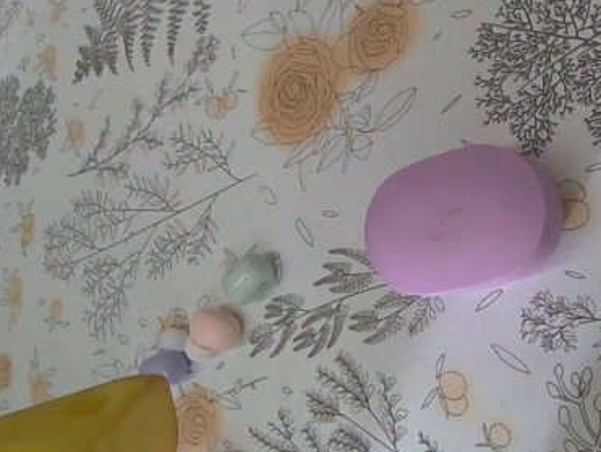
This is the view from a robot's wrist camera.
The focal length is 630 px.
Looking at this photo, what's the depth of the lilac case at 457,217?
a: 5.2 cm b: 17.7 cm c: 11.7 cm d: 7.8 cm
b
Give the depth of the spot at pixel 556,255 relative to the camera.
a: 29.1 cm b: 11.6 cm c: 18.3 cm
c
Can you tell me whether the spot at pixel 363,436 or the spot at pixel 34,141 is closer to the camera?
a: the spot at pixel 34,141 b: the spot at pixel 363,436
b
